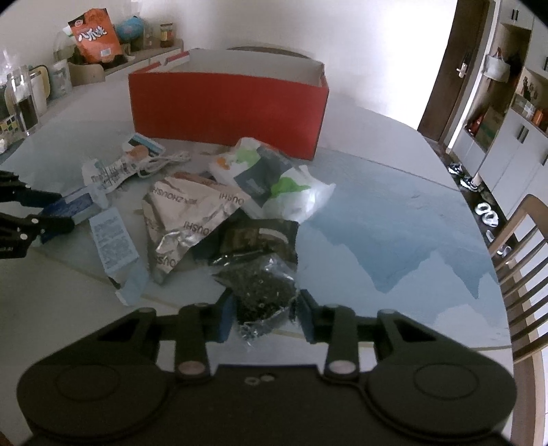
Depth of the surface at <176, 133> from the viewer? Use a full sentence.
The surface at <176, 133> sits 0.338 m from the camera.
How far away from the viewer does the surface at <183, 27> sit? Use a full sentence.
From the viewpoint of this photo, the surface at <183, 27> is 0.926 m away.
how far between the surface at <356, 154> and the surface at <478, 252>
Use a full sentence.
The surface at <356, 154> and the surface at <478, 252> are 0.241 m apart.
